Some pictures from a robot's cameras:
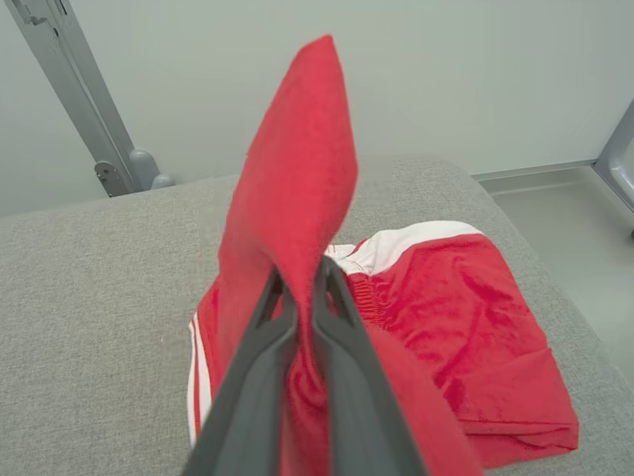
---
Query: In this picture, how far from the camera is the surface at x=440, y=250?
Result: 31.8 centimetres
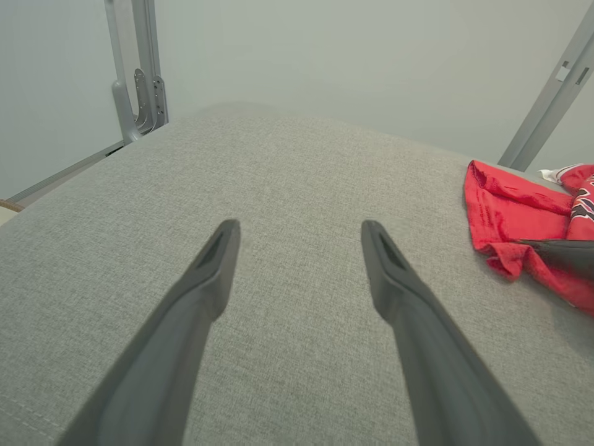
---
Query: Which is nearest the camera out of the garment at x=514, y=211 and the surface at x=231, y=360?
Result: The surface at x=231, y=360
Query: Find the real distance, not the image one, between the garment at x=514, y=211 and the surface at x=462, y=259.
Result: 11.6 centimetres
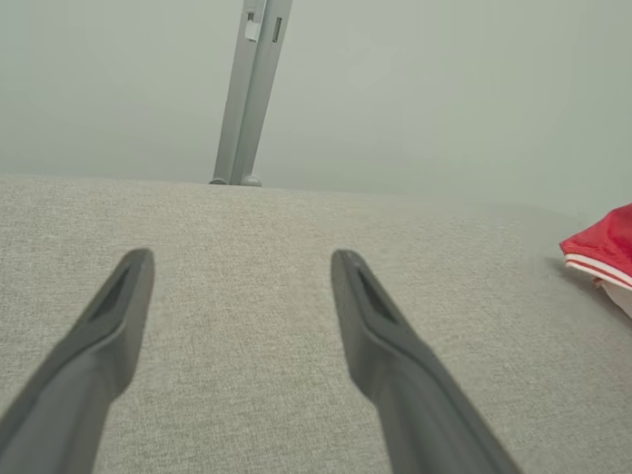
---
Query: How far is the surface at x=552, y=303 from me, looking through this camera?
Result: 40.2 centimetres
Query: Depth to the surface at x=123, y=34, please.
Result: 57.0 centimetres
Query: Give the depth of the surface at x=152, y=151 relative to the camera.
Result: 67.8 centimetres
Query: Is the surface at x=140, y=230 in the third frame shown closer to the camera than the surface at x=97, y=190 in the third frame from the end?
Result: Yep
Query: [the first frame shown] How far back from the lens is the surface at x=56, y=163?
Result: 61.4 centimetres
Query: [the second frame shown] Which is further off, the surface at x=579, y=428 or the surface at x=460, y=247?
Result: The surface at x=460, y=247
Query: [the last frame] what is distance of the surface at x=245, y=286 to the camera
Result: 29.0 centimetres
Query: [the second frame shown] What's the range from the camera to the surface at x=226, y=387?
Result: 17.2 centimetres
